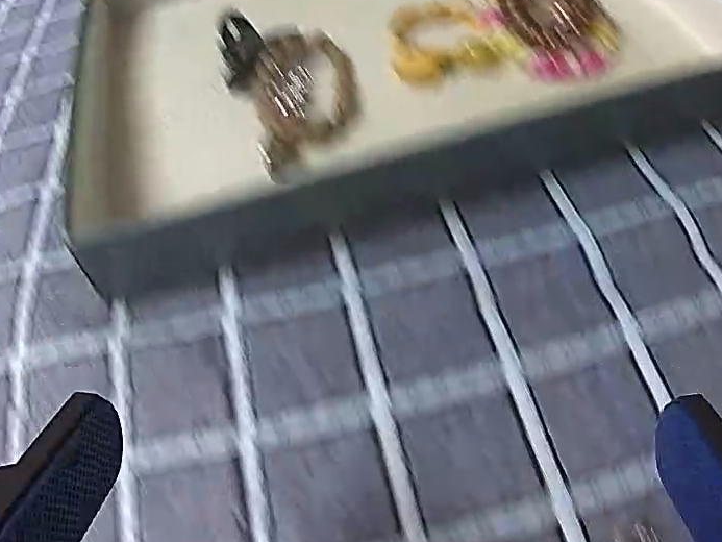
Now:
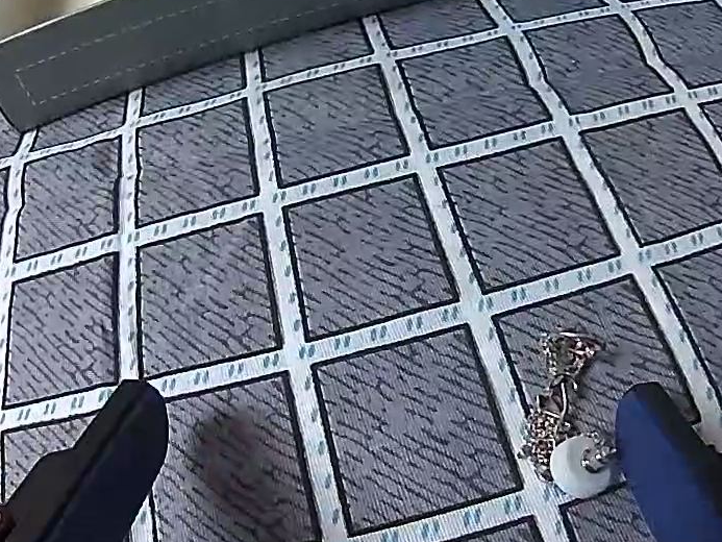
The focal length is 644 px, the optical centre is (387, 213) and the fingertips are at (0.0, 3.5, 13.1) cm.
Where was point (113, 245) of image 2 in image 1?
[234, 442]
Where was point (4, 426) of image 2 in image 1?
out of view
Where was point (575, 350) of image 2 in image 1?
[639, 535]
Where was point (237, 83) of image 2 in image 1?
[329, 272]
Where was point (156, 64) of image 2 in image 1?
[245, 239]
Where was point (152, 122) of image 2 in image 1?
[256, 320]
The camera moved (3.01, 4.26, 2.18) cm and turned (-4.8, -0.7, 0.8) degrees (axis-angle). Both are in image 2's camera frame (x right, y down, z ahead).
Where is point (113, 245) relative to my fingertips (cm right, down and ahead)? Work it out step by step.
In image 1: (234, 442)
Lens distortion: too large to triangulate
Estimated depth ≈ 15.6 cm
Right of the camera ≈ -7.1 cm
Down from the camera ≈ 0.8 cm
Offset = (right, down, depth) - fingertips = (-7.1, 0.8, 15.6) - (0.0, 3.5, 13.1) = (-7.1, -2.7, 2.5) cm
Between the fingers? no
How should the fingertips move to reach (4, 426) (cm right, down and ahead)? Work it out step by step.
In image 1: out of view, so can't triangulate
Estimated depth ≈ 12.7 cm
Right of the camera ≈ -9.1 cm
Down from the camera ≈ 5.0 cm
Offset = (right, down, depth) - fingertips = (-9.1, 5.0, 12.7) - (0.0, 3.5, 13.1) = (-9.1, 1.5, -0.4) cm
Between the fingers? no
